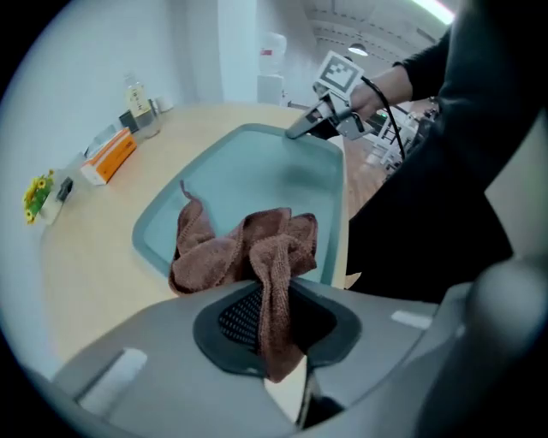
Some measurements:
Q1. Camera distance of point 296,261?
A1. That's 0.111m.

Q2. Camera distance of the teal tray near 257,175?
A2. That's 0.198m.

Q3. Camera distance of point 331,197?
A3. That's 0.185m.

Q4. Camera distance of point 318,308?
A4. That's 0.066m.

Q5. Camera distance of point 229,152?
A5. That's 0.228m.

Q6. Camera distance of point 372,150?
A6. That's 2.100m.

